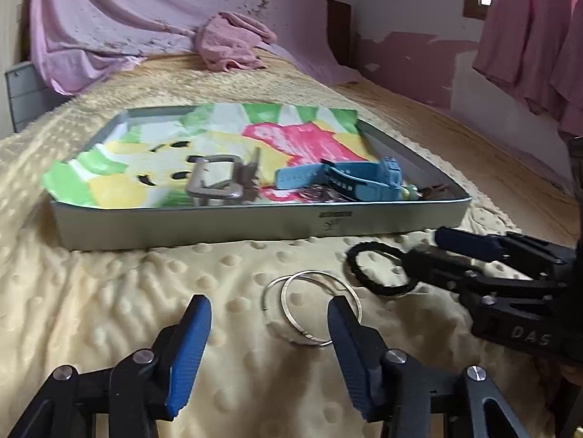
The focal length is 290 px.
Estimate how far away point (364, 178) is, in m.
0.26
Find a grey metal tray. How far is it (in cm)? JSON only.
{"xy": [84, 229], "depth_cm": 14.5}
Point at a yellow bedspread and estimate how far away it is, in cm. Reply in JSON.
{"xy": [285, 434], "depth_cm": 9.1}
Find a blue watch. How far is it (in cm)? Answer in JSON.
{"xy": [360, 181], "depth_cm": 22.0}
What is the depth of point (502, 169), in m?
0.60
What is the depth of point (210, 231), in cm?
16.5
